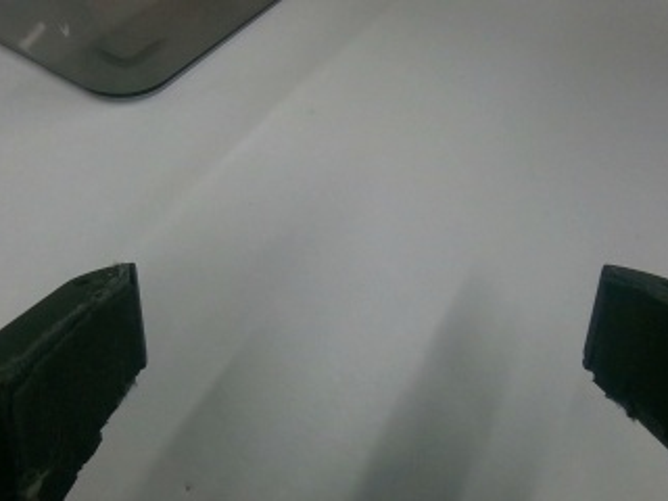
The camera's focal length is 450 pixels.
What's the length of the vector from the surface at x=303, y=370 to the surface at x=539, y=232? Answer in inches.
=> 3.8 in.
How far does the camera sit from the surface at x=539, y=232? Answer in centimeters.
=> 16.0 cm.
